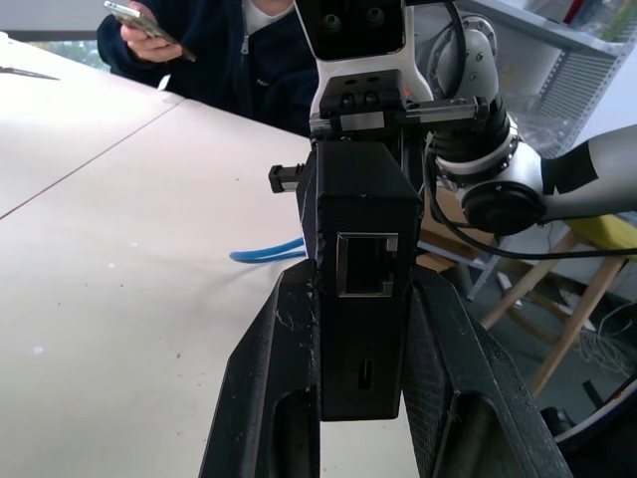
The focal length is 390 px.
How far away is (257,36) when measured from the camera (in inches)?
30.87

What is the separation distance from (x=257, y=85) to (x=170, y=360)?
706mm

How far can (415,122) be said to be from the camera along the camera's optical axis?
153 mm

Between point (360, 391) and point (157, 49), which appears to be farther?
point (157, 49)

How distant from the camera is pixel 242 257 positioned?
13.65 inches

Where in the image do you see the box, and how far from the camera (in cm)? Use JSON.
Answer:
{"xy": [364, 290], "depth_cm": 8.1}

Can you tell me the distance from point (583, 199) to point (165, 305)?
0.331m

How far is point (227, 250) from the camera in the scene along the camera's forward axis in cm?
35.5

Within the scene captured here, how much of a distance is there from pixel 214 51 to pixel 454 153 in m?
0.657

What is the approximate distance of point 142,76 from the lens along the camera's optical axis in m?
0.755

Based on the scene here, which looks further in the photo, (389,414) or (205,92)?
(205,92)

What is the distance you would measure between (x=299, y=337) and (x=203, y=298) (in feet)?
0.811

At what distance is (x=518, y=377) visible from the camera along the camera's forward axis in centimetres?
6.3

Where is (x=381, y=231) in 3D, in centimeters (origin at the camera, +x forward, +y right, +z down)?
(7.9, 1.3, -0.2)

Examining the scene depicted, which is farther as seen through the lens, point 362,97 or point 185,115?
point 185,115

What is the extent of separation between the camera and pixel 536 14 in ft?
4.476

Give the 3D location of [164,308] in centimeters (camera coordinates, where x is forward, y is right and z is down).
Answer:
(27.7, -10.8, 4.8)

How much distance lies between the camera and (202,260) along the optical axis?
0.334 m
